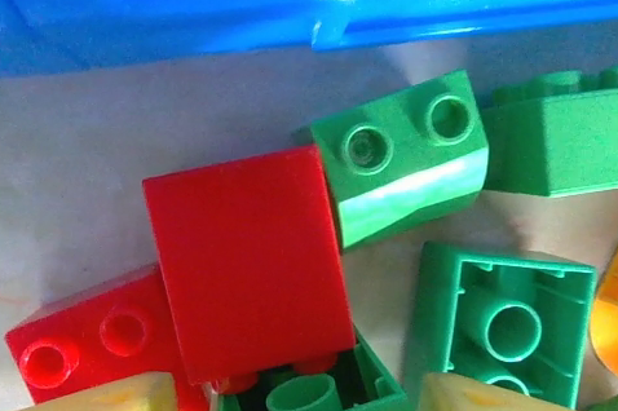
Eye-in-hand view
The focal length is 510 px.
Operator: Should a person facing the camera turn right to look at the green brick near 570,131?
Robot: No.
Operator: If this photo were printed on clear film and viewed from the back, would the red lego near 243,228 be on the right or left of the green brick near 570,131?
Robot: Right.
